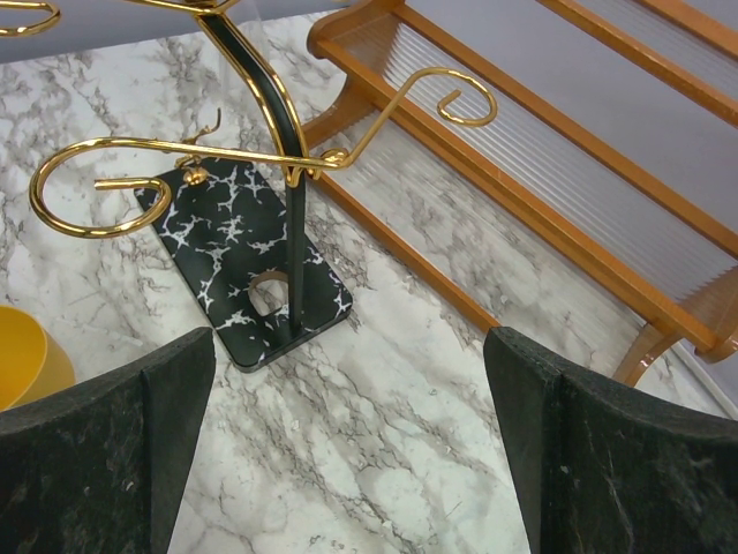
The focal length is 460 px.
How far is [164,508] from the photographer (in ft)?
0.362

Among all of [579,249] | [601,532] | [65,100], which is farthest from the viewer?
[65,100]

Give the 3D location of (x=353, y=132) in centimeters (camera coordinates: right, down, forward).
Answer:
(-2.5, -20.8, 64.3)

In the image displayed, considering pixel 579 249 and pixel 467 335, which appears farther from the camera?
pixel 467 335

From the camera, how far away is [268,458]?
0.418 meters

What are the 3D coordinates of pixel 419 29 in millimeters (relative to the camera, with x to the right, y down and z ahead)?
(56, -290, 525)

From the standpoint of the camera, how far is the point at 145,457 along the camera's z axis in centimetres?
10.1

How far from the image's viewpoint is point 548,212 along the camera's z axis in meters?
0.413

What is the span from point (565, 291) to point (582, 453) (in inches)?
20.66

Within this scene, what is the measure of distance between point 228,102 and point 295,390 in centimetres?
42.3

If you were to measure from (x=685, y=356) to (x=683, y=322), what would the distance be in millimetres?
222

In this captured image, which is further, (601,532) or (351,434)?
(351,434)

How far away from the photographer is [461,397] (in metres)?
0.477

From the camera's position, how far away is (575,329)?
543mm

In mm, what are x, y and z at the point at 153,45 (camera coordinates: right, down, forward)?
(-323, -347, 668)

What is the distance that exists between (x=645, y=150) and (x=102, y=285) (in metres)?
0.587

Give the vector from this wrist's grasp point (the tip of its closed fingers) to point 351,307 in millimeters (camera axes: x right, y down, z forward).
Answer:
(-15, 12, 343)

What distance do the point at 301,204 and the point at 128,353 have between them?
0.889ft

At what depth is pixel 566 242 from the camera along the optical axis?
40.7 centimetres

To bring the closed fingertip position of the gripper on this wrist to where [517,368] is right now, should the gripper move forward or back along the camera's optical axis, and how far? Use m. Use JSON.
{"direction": "back", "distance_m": 0.031}

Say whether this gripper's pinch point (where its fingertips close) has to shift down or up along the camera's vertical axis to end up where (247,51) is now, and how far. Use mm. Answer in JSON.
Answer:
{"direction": "up", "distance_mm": 151}

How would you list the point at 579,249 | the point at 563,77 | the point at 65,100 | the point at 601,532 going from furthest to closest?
the point at 65,100, the point at 563,77, the point at 579,249, the point at 601,532

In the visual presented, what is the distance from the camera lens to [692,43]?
35.6 centimetres

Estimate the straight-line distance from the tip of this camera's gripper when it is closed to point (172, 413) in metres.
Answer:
0.058

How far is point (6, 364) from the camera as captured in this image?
317mm

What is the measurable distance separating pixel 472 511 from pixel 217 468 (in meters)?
0.239
